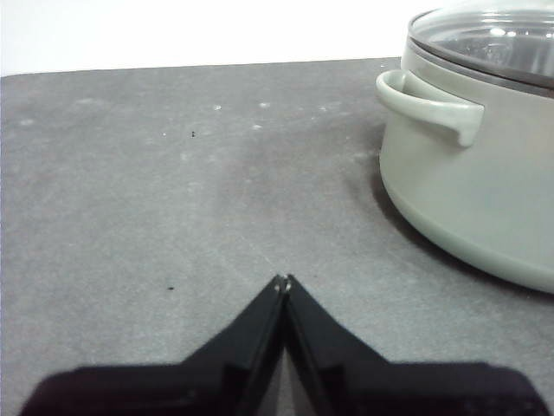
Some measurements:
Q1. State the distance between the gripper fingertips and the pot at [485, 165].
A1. around 15.6 cm

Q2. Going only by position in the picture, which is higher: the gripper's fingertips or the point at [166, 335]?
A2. the gripper's fingertips

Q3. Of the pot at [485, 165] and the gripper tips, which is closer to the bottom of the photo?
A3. the gripper tips

